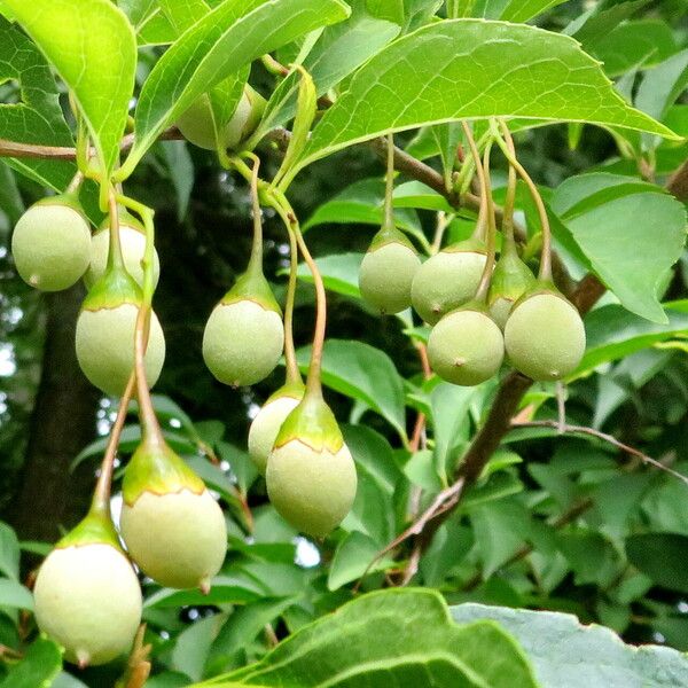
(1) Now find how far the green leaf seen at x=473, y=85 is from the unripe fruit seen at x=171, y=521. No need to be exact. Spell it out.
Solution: Seven centimetres.
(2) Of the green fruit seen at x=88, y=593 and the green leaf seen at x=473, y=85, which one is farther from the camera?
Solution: The green leaf.
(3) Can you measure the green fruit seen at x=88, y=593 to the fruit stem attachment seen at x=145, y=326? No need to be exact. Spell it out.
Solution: Three centimetres.
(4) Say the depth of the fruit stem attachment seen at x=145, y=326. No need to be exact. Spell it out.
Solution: Twenty centimetres.
